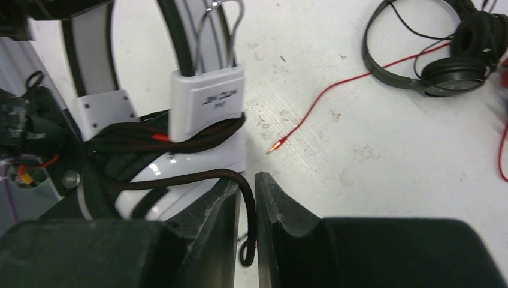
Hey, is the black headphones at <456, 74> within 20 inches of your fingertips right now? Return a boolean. true
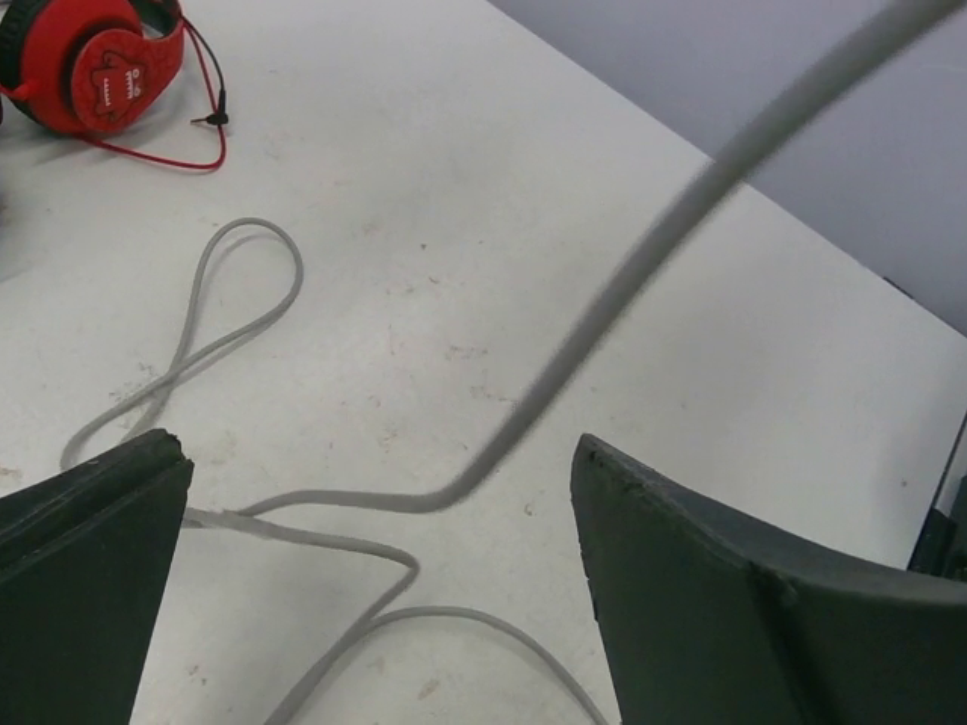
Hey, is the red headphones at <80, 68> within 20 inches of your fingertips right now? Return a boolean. true
